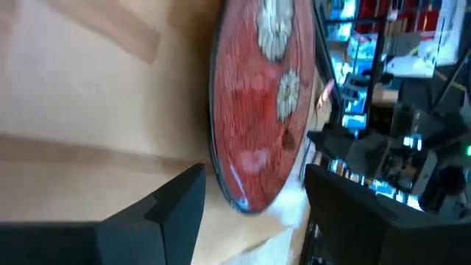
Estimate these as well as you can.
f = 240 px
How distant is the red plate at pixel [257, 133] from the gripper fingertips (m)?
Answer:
roughly 0.108 meters
